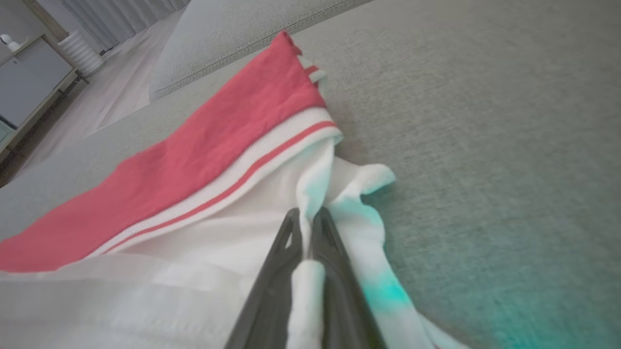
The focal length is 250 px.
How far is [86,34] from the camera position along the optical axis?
2885 mm

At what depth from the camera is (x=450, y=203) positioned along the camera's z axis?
0.090 metres

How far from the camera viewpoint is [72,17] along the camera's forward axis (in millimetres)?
2754

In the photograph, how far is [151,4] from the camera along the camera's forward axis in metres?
2.896

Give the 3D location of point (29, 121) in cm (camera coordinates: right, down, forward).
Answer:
(-205.7, -40.0, 175.0)

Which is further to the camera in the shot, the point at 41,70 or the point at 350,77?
the point at 41,70

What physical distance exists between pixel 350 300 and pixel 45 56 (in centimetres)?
311.6

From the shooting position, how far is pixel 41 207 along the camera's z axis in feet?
0.648

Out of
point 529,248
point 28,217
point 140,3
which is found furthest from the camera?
point 140,3

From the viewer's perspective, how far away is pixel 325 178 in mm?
100

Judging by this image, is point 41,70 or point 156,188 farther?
point 41,70

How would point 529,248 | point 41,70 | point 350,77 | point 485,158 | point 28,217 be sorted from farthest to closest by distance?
1. point 41,70
2. point 28,217
3. point 350,77
4. point 485,158
5. point 529,248

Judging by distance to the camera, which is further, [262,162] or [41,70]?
[41,70]

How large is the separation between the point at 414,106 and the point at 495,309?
0.091 meters

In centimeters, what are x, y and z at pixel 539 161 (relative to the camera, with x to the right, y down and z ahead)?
(8.1, -0.5, 9.0)

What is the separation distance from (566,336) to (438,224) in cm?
4.3

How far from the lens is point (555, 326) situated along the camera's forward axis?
62mm

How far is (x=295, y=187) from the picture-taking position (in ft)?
0.348

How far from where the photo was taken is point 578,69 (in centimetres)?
11.1

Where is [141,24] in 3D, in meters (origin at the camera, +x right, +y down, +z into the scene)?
(-1.991, -1.770, 3.015)

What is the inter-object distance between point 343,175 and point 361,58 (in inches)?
4.00

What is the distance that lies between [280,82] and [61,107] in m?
3.072

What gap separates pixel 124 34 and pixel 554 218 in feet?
13.574
